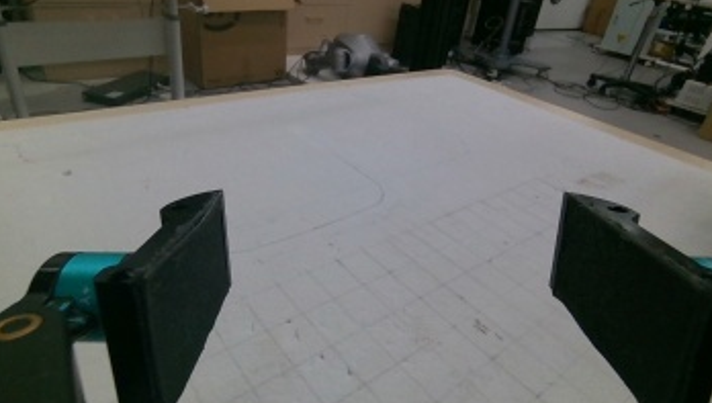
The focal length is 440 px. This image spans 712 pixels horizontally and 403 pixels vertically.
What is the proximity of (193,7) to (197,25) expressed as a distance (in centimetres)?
46.5

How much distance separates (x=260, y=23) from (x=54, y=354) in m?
2.54

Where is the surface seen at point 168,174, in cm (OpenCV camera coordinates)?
(-13.4, -1.9, 31.4)

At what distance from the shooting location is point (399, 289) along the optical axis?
0.24 meters

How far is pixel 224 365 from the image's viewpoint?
187 mm

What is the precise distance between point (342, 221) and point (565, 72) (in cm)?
384.5

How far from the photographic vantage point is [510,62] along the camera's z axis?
3.31 meters

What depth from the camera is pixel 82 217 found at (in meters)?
0.26

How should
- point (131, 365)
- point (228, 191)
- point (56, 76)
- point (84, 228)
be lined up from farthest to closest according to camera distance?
1. point (56, 76)
2. point (228, 191)
3. point (84, 228)
4. point (131, 365)

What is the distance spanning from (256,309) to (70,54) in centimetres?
181.0

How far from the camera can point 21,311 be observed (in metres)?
0.06

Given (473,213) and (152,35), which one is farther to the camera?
(152,35)

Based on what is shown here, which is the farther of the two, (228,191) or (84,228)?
(228,191)

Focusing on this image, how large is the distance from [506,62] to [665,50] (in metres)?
1.59

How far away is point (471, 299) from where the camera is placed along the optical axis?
24.4cm

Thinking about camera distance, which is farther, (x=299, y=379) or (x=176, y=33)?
(x=176, y=33)

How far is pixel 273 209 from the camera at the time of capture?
11.56 inches

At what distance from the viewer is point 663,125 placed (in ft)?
9.00

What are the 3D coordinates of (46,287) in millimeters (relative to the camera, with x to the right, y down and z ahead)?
(-53, 15, 74)

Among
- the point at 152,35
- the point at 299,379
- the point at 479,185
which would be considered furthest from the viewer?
the point at 152,35

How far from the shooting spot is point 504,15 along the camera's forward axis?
357.1 cm

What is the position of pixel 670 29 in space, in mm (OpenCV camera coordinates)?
(2621, -1436, 3702)
